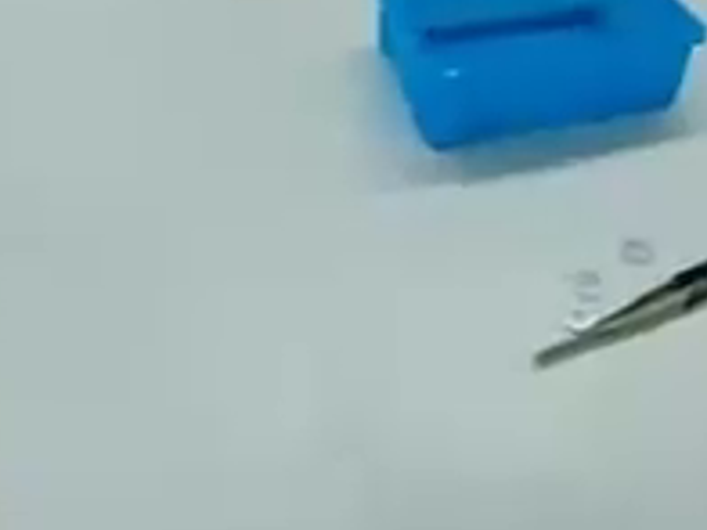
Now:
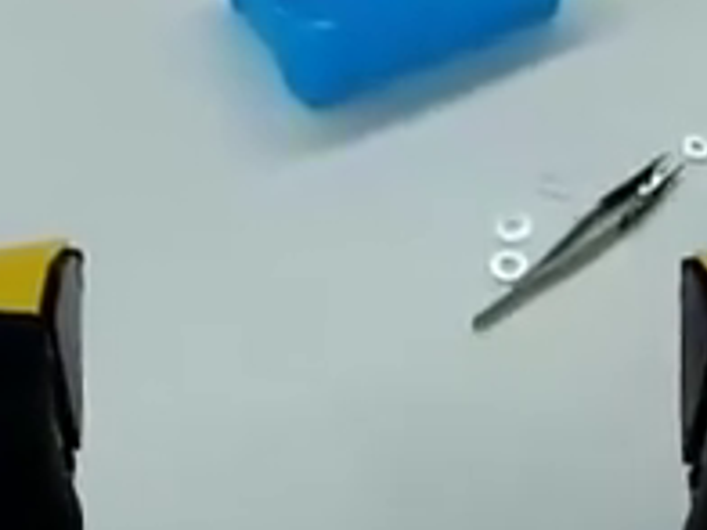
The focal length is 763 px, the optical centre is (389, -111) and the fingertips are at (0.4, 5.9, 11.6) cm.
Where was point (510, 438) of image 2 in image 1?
[543, 467]
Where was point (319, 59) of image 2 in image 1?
[449, 109]
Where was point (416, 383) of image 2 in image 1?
[465, 415]
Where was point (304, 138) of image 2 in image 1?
[421, 179]
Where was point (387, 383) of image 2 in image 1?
[444, 399]
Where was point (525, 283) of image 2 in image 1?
[590, 334]
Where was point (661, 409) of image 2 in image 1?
[706, 462]
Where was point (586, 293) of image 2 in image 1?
[645, 354]
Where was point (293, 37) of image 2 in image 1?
[430, 85]
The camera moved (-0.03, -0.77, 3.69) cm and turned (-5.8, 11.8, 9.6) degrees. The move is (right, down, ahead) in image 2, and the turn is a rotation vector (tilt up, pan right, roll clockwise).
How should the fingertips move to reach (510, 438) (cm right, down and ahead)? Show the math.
Same point in image 1: (543, 467)
Lens distortion: too large to triangulate
Estimated depth ≈ 20.8 cm
Right of the camera ≈ 4.1 cm
Down from the camera ≈ 18.6 cm
Offset = (right, down, depth) - fingertips = (4.1, 18.6, 20.8) - (0.4, 5.9, 11.6) = (3.7, 12.7, 9.2) cm
Between the fingers? no
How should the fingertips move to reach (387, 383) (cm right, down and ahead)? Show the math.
Same point in image 1: (444, 399)
Lens distortion: noticeable, but triangulation still works here
With the camera's turn undone = (444, 399) rotated by (5.8, -11.8, -9.6) degrees = (361, 290)
Disparity in y = 290 - 383 = -93 px
Pixels from centre = 290 - (-111) = 401 px
Depth = (focal length × move down - pixels from centre × move ahead) / disparity = (763 × (-0.77) - 401 × 3.69) / (-93) = (-587.51 - 1479.69) / (-93) = -2067.2 / (-93) = 22.2 cm
Right of the camera ≈ -0.1 cm
Down from the camera ≈ 16.9 cm
Offset = (right, down, depth) - fingertips = (-0.1, 16.9, 22.2) - (0.4, 5.9, 11.6) = (-0.5, 11.0, 10.6) cm
Between the fingers? no
